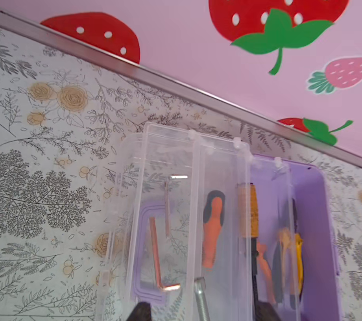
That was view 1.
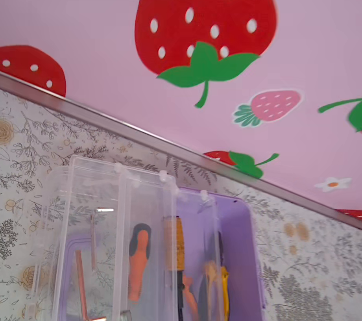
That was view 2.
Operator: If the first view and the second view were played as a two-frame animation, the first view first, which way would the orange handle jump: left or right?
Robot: left
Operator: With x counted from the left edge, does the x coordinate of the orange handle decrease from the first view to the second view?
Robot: yes
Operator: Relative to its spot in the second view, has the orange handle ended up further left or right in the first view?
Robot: right
